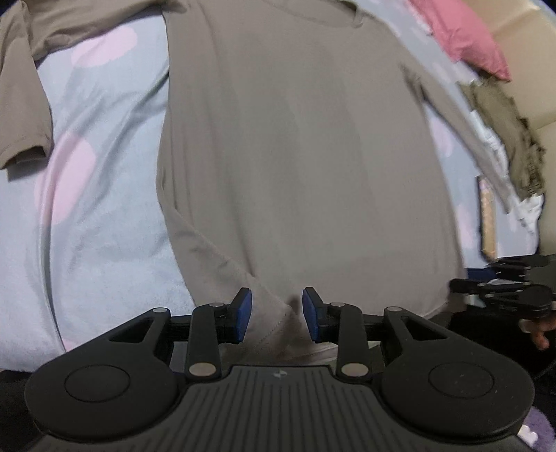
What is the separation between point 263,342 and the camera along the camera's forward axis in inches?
6.18

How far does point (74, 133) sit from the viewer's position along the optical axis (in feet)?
0.466

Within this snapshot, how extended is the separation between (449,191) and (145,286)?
14.84 inches

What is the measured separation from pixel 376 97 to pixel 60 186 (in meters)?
0.347

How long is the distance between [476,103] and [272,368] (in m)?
0.801

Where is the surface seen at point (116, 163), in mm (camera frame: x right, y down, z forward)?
(-116, -47, 153)

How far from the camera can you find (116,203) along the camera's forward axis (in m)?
0.150

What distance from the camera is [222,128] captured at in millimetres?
190

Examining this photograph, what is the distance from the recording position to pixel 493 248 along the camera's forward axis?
0.347 meters

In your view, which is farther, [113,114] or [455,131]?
[455,131]

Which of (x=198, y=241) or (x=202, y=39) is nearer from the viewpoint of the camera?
(x=198, y=241)

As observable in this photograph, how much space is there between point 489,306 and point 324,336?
0.932ft

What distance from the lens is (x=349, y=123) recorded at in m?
0.247

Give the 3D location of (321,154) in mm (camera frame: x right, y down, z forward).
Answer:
(38, -68, 223)

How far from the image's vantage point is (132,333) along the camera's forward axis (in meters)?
0.076

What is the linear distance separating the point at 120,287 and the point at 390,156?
0.927ft

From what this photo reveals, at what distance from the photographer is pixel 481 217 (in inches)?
13.80

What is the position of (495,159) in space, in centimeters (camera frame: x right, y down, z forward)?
(51.7, -17.0, 44.3)

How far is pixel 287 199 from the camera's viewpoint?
20.0 cm

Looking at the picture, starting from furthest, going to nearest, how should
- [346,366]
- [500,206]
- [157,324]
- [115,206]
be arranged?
[500,206]
[115,206]
[157,324]
[346,366]

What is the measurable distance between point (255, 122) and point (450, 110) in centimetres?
42.8

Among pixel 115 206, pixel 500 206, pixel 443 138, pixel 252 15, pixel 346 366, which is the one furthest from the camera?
pixel 500 206

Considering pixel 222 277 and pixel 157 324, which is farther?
pixel 222 277
